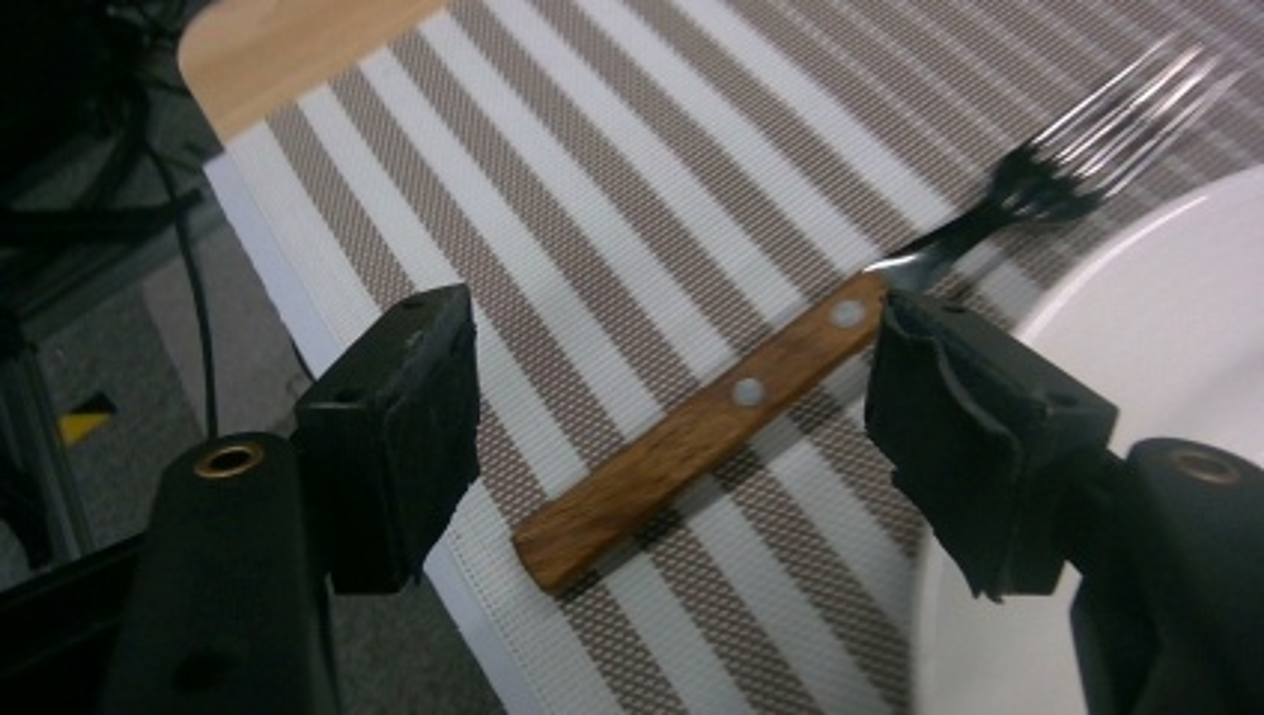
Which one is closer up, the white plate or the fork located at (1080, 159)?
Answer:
the white plate
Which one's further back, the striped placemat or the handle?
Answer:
the striped placemat
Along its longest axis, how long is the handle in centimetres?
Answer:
10.8 centimeters
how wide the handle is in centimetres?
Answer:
1.5 centimeters
